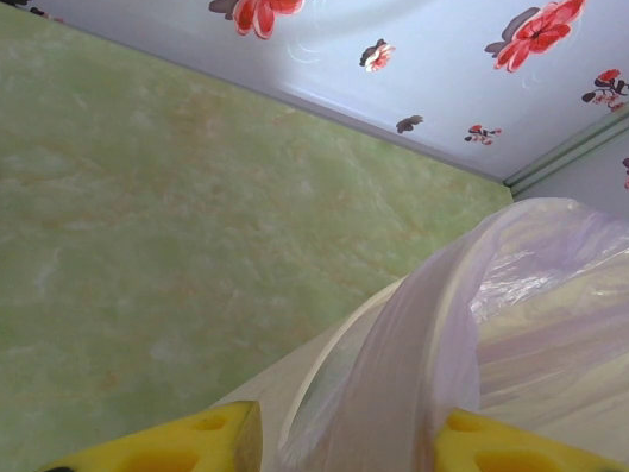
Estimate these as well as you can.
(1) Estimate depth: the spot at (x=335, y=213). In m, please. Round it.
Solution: Roughly 0.54 meters.
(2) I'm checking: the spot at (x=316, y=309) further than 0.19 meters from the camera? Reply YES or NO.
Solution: YES
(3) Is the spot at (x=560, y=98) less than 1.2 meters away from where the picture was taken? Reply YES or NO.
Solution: YES
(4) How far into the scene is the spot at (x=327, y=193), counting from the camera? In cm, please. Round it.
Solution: The depth is 55 centimeters.
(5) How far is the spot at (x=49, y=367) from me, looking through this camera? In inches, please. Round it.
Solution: Somewhere near 12 inches.
